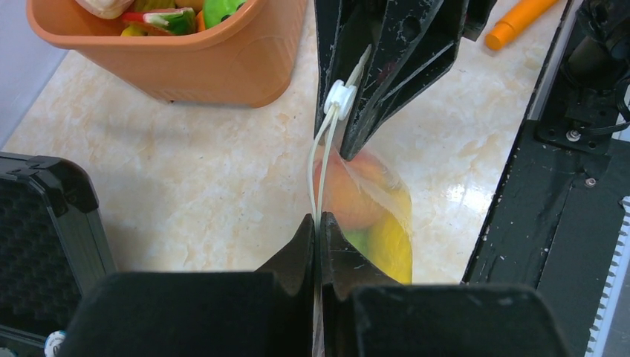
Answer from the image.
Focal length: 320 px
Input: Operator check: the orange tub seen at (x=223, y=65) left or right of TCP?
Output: Hmm, left.
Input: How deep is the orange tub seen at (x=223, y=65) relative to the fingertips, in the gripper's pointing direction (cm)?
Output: 22.1 cm forward.
